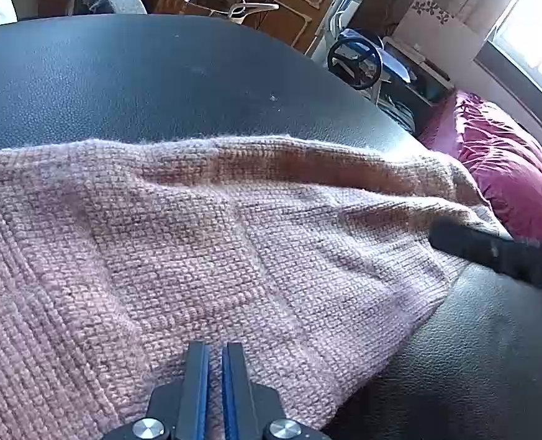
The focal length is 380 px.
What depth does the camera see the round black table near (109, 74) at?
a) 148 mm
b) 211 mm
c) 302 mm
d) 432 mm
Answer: b) 211 mm
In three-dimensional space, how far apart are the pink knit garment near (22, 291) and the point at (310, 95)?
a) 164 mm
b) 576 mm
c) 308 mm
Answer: c) 308 mm
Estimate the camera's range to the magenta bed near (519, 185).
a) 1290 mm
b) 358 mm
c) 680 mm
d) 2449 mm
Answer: c) 680 mm
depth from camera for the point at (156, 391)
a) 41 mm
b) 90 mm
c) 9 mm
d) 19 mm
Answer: b) 90 mm
